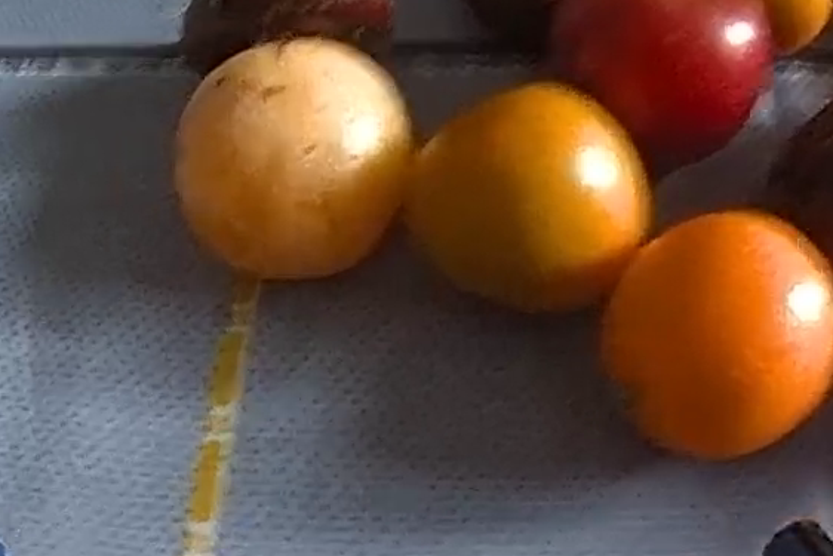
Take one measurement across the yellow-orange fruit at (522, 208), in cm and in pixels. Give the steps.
Physical size ≈ 3.6 cm
Opposite edges: (465, 289), (598, 103)
Size in pixels = sqrt((598 - 465)^2 + (289 - 103)^2) = 229 px
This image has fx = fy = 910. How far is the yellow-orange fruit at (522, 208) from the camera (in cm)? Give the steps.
Depth = focal length * physical size / size in pixels = 910 * 3.6 / 229 = 14.3 cm
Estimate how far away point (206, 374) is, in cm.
15.4
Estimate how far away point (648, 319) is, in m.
0.12
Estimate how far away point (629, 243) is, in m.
0.14
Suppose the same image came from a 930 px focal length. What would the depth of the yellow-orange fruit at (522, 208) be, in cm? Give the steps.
Depth = focal length * physical size / size in pixels = 930 * 3.6 / 229 = 14.6 cm
